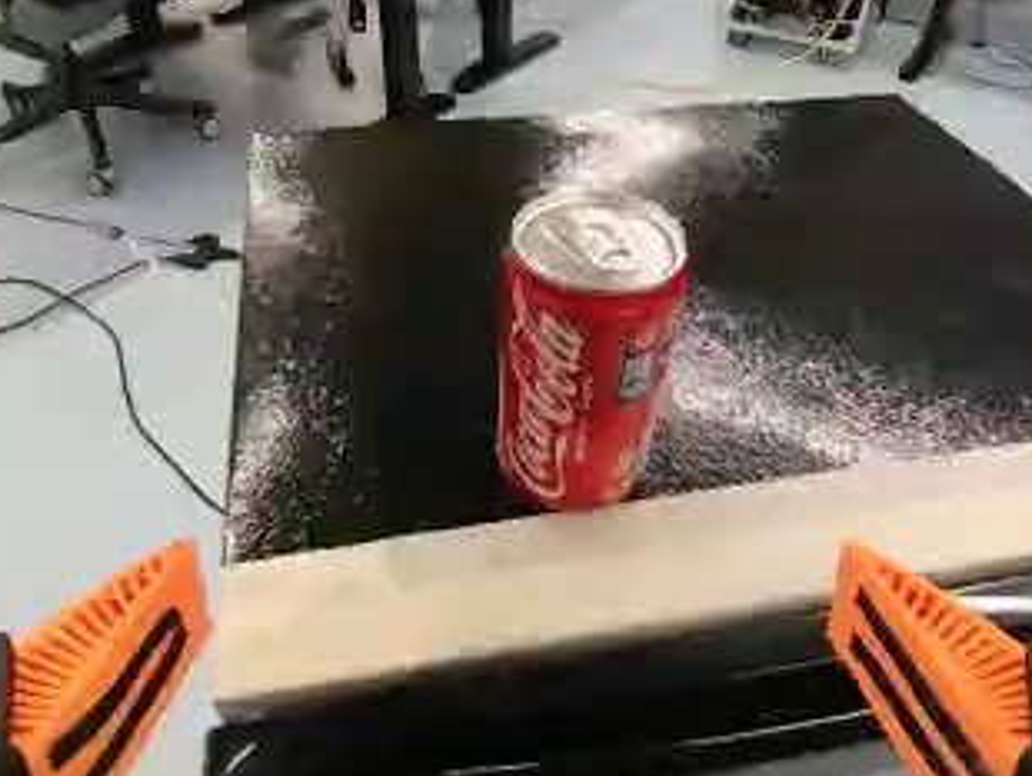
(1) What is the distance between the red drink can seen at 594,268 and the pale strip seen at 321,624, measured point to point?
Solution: Roughly 5.9 inches.
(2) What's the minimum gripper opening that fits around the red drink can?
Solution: Looks like 2.2 inches.
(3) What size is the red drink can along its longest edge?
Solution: Probably 4.6 inches.
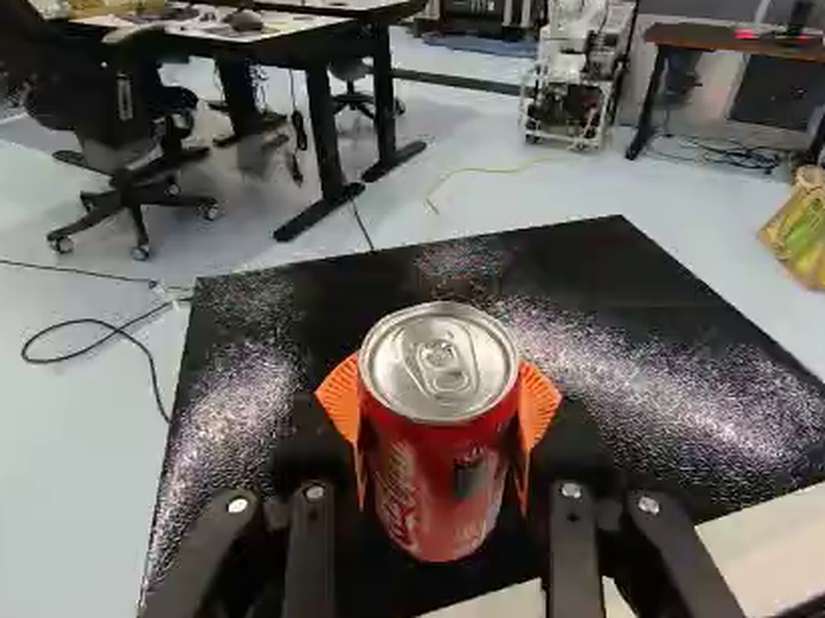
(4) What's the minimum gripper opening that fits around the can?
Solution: Looks like 1.6 inches.
